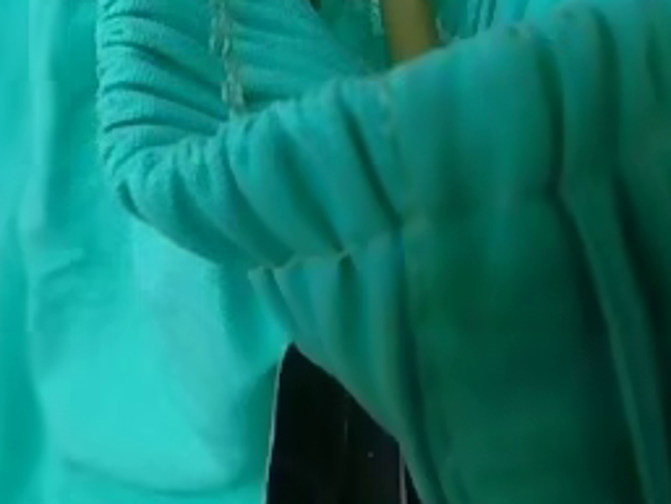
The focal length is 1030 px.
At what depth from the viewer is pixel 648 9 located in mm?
76

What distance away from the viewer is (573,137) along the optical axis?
76mm

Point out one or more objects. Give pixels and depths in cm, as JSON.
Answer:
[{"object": "shorts", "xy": [220, 147], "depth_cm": 7.4}]

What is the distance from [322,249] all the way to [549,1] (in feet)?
0.10

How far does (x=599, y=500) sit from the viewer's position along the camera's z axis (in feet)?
0.26

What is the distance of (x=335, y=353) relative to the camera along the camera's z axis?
7.9cm

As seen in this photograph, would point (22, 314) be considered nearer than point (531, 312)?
No

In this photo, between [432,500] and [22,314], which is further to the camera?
[22,314]

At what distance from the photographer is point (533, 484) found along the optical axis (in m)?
0.08

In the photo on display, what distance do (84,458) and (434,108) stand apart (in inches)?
5.57

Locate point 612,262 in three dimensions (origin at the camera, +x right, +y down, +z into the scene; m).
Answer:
(0.022, 0.001, 0.080)

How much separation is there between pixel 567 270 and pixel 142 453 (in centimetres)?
11.7

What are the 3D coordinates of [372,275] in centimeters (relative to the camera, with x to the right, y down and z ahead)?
(0.3, 0.2, 7.7)

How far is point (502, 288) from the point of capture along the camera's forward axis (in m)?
0.08

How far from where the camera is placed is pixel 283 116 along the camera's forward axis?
7.2cm

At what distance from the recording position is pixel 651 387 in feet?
0.26

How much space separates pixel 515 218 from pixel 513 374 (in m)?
0.01
